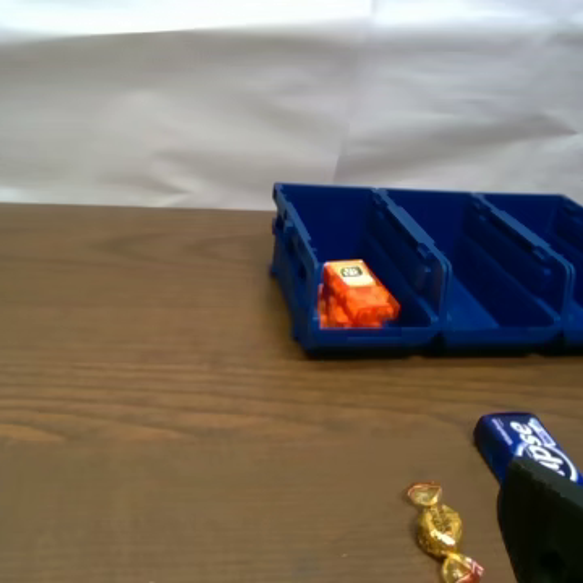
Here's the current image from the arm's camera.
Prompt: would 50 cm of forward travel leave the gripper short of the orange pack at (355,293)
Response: No.

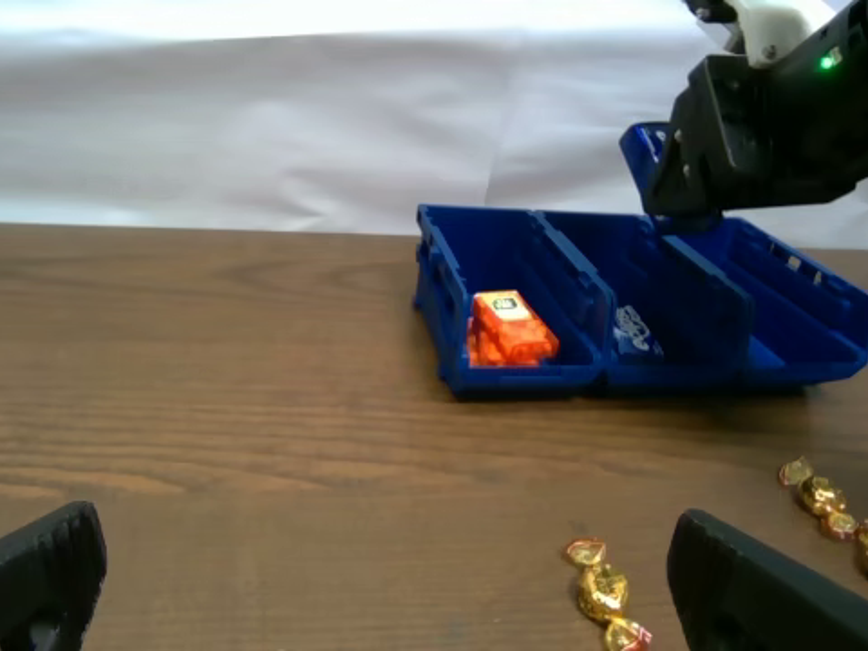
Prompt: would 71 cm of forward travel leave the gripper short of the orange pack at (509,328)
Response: No.

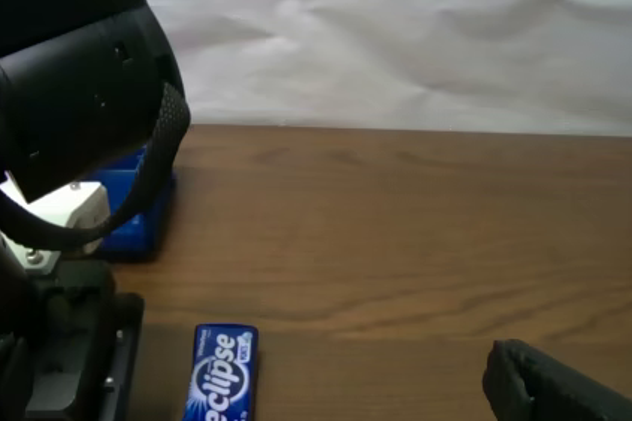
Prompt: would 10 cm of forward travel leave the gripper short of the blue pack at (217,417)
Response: No.

